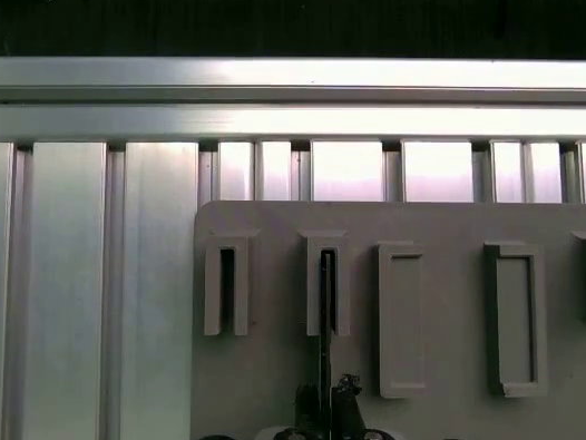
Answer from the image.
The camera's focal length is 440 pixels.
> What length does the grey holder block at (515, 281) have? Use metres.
0.059 metres
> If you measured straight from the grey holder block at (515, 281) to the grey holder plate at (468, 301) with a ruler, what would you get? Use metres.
0.020 metres
